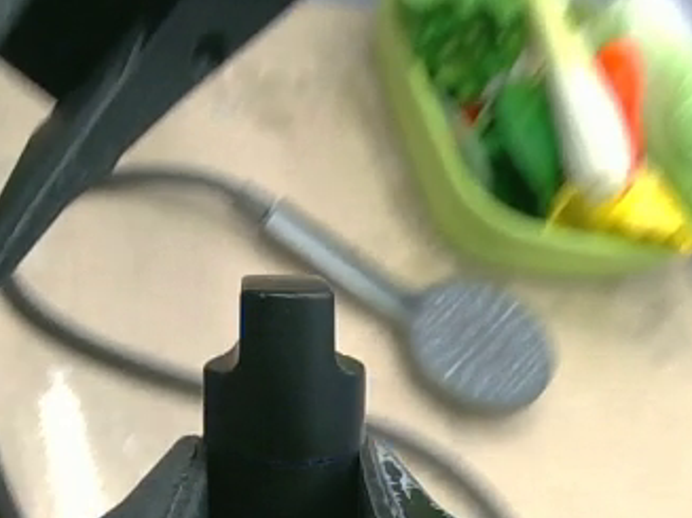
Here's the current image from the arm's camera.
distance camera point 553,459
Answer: roughly 24.9 in
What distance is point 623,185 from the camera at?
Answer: roughly 27.0 in
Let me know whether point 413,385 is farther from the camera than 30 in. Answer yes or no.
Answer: no
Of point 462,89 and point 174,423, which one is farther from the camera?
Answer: point 462,89
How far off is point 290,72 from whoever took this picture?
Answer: roughly 31.3 in
